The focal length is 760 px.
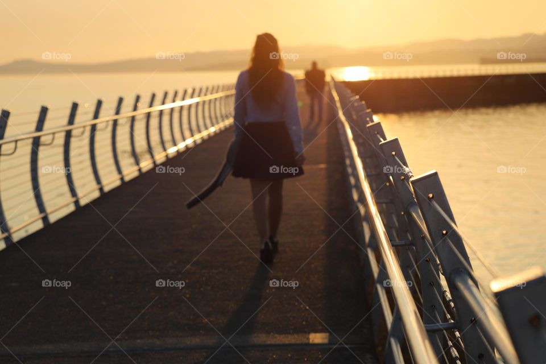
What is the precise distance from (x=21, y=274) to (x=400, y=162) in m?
3.75

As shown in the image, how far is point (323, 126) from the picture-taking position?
896 inches

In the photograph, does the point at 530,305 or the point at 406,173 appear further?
the point at 406,173

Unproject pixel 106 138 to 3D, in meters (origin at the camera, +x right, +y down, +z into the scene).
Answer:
(-2.56, -0.67, 11.60)

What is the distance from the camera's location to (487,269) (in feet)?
5.34

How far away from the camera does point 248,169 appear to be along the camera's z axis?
609cm

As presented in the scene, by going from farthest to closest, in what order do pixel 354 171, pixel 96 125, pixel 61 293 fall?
pixel 96 125, pixel 354 171, pixel 61 293

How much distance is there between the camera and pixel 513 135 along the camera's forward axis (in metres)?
47.0

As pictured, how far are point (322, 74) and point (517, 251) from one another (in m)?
7.81

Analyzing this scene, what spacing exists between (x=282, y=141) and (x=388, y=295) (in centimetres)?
170

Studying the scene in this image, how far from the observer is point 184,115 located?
18.3 m

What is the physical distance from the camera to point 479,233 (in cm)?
2152

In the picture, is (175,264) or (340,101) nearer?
(175,264)

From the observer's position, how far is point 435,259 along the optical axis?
8.95 ft

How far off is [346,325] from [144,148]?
937 centimetres

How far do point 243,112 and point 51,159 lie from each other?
3.82 meters

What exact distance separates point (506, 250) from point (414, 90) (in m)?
45.3

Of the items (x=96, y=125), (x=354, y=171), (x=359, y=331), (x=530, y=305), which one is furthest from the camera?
(x=96, y=125)

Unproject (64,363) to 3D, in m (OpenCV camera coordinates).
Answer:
(-1.15, 1.01, 4.19)

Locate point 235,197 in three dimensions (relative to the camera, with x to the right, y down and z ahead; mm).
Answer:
(-495, 205, 9914)

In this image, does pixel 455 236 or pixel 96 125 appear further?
pixel 96 125

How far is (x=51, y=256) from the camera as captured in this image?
680 cm

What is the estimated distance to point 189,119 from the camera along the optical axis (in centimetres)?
1917
